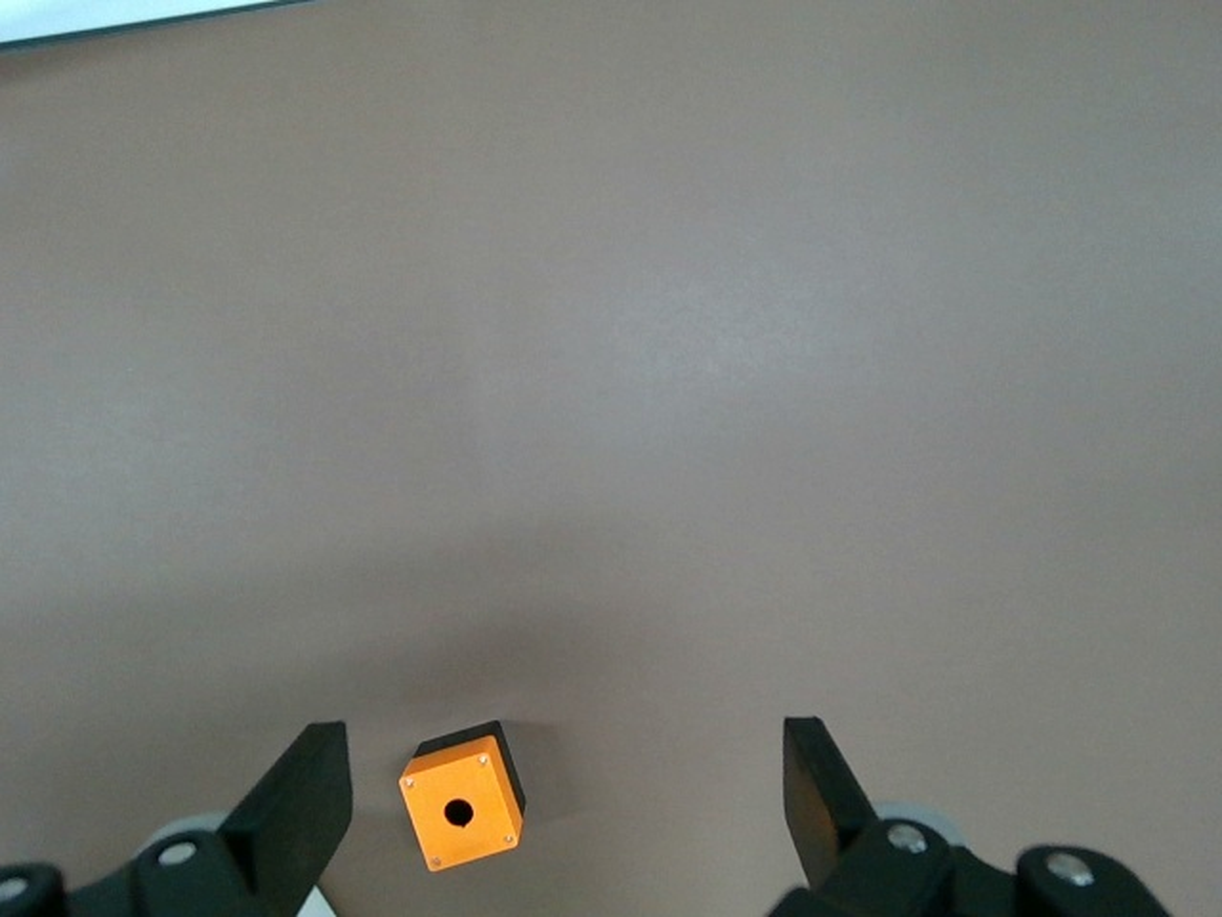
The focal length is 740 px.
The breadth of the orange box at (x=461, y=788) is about 3 in.
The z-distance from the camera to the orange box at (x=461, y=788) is 22 in.
